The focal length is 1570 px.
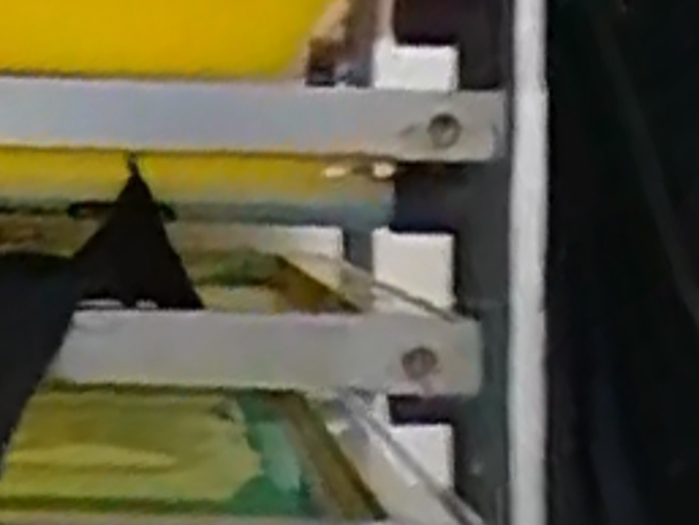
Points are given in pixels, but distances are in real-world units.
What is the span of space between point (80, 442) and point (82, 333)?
11.39 inches

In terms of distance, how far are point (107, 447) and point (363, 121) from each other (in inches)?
12.85

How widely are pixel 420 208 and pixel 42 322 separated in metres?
0.172

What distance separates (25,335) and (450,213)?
192 millimetres

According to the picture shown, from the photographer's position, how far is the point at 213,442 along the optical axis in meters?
0.862

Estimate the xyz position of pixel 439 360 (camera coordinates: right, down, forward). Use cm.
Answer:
(3.1, 3.4, 54.8)

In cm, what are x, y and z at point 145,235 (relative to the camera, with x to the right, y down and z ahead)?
(-8.6, -1.1, 65.5)

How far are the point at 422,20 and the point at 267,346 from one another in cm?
17.9

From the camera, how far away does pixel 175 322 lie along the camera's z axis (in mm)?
537

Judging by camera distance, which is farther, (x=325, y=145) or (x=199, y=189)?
(x=199, y=189)

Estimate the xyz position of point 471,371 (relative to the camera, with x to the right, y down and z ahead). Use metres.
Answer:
(0.042, 0.038, 0.555)

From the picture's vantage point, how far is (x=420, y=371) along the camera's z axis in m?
0.547

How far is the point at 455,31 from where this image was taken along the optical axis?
2.137 feet

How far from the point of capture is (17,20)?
94.2 centimetres

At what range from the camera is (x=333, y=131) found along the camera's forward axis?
21.63 inches

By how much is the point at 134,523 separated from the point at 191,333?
77 millimetres

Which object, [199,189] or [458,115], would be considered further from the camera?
[199,189]

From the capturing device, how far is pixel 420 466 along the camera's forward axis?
0.676 meters

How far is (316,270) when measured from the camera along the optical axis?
3.656ft

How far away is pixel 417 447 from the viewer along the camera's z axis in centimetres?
67.2
